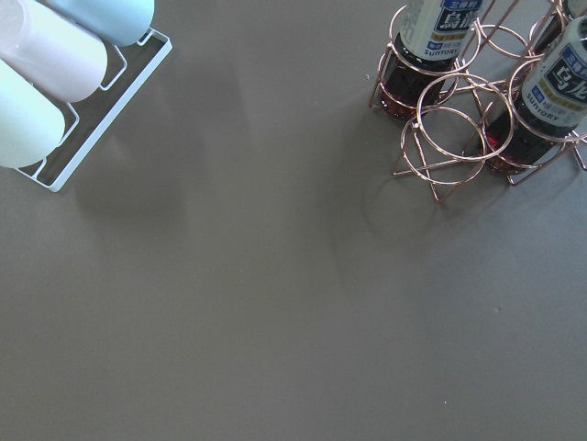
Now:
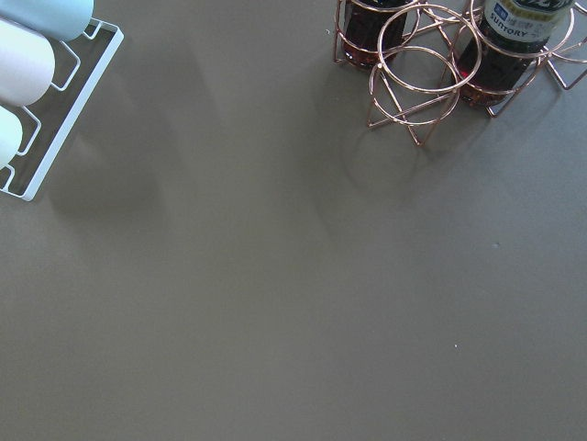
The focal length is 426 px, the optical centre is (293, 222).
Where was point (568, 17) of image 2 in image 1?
out of view
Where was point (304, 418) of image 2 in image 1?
out of view
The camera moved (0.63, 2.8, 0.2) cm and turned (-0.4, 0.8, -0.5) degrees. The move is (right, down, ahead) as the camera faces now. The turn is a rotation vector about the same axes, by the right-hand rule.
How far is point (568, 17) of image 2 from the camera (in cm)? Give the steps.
In image 1: out of view, so can't triangulate
Depth ~ 49.0 cm
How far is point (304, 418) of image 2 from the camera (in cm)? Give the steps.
In image 1: out of view, so can't triangulate
Depth ~ 39.3 cm
